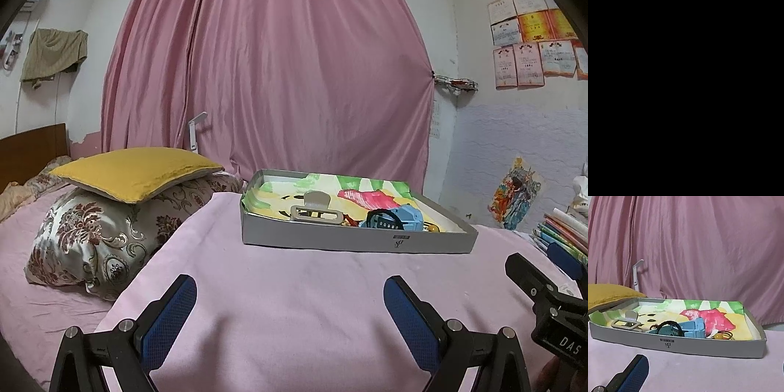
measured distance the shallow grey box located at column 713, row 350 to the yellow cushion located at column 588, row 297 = 0.6 metres
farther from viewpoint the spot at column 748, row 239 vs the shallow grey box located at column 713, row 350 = The spot at column 748, row 239
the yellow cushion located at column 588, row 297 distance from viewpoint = 0.6 metres
